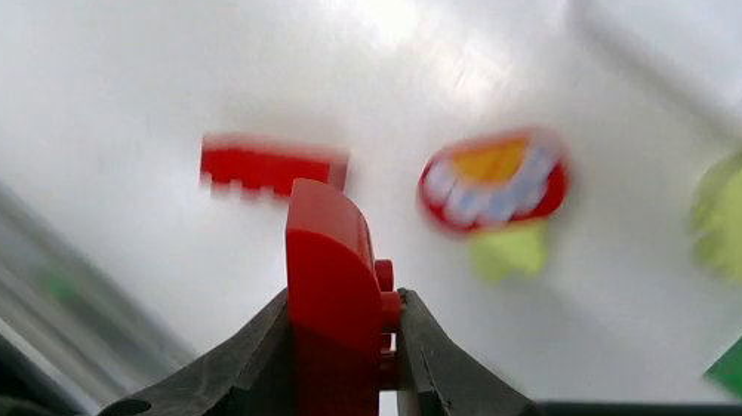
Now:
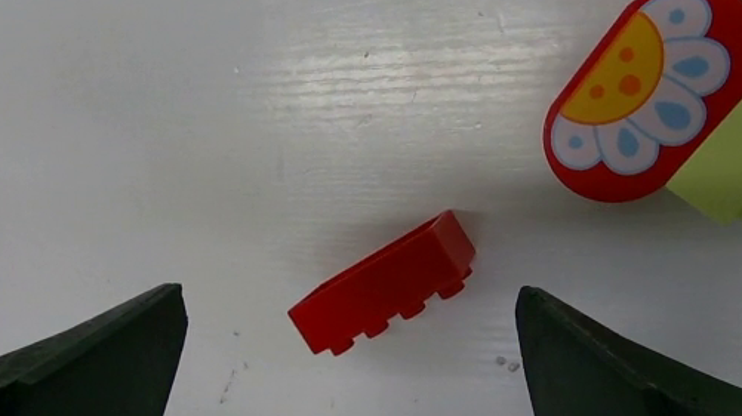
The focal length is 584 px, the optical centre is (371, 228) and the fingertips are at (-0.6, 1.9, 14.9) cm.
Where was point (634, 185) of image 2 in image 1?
[452, 223]
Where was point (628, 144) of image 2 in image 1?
[466, 201]
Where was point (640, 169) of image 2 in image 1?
[461, 218]
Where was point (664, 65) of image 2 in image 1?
[511, 179]
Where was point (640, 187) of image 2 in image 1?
[454, 226]
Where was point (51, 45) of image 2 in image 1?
out of view
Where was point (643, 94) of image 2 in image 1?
[492, 183]
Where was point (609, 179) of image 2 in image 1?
[443, 210]
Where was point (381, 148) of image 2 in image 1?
[341, 82]
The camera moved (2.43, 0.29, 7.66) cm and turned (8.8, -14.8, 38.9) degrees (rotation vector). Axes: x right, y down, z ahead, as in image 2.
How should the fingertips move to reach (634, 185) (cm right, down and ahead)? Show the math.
Match in image 1: (452, 223)
Lens distortion: small, but the parallax is too slight for a reliable depth
Estimated depth ≈ 16.4 cm
Right of the camera = (x - centre x) × depth / focal length = (634 - 371) × 16.4 / 584 = 7.4 cm
Down from the camera = (y - centre y) × depth / focal length = (185 - 228) × 16.4 / 584 = -1.2 cm
From the fingertips = (right, down, depth) - fingertips = (7.4, -1.2, 16.4) - (-0.6, 1.9, 14.9) = (8.0, -3.1, 1.5) cm
Would the fingertips close on that exact spot? no
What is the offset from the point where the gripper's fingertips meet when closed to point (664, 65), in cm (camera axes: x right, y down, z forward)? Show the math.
Match in image 1: (511, 179)
Lens distortion: small
With the camera's turn undone = (511, 179) rotated by (-8.8, 14.8, -38.9) degrees = (631, 127)
Disparity in y = 127 - 65 = 62 px
Pixels from centre = 127 - 228 = -101 px
Depth = (focal length × move down - pixels from centre × move ahead) / disparity = (584 × 0.29 - (-101) × 7.66) / 62 = (169.36 - (-773.66)) / 62 = 943.02 / 62 = 15.2 cm
Right of the camera = (x - centre x) × depth / focal length = (664 - 371) × 15.2 / 584 = 7.6 cm
Down from the camera = (y - centre y) × depth / focal length = (65 - 228) × 15.2 / 584 = -4.2 cm
From the fingertips = (right, down, depth) - fingertips = (7.6, -4.2, 15.2) - (-0.6, 1.9, 14.9) = (8.2, -6.1, 0.3) cm
Would the fingertips close on that exact spot? no
